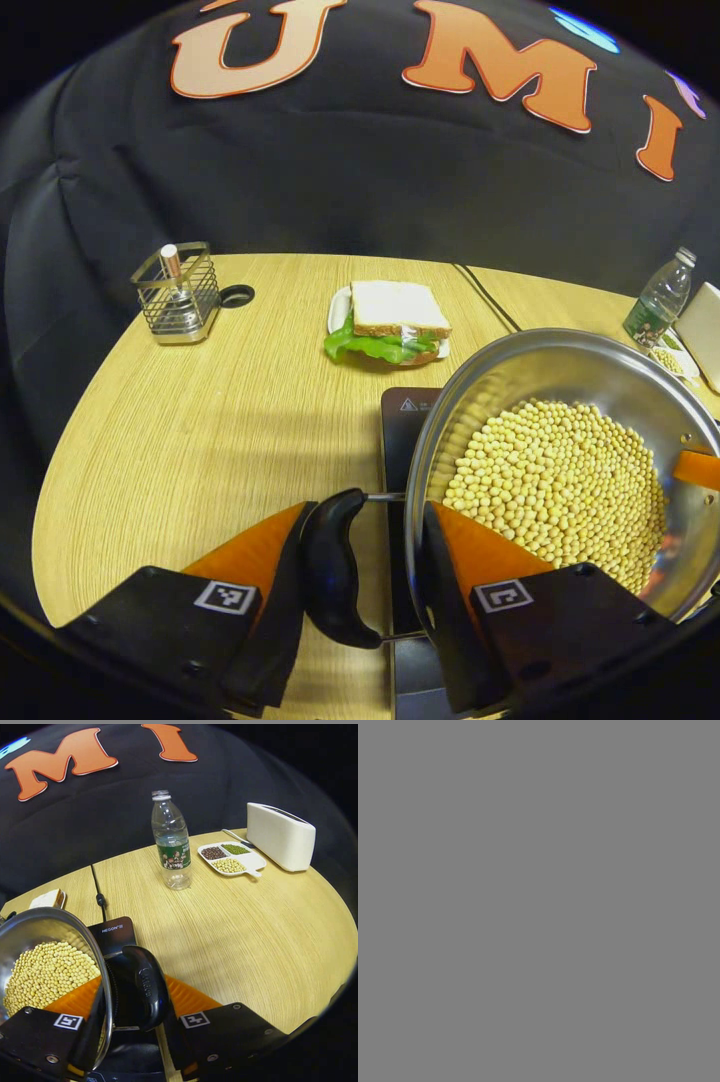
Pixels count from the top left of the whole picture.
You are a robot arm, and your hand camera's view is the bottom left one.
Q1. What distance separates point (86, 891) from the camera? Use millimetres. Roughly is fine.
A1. 372

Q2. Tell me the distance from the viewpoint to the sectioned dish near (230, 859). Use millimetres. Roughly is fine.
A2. 389

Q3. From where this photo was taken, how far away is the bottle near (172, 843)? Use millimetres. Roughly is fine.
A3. 257

